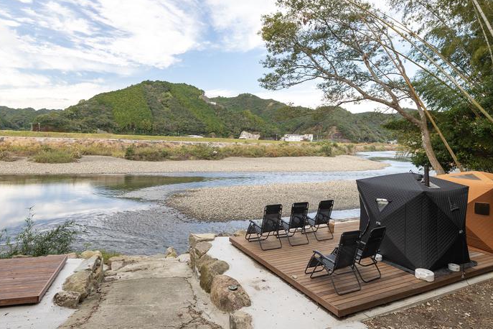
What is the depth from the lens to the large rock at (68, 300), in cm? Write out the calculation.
Opposite edges: (53, 298), (80, 301)
True span across the line of sight ≈ 36.7 cm
Apparent span = √((80 − 53)² + (301 − 298)²) = 27 px
Focal length ≈ 300 px
Depth = focal length × true span ÷ apparent span = 300 × 36.7 ÷ 27 = 407.8 cm
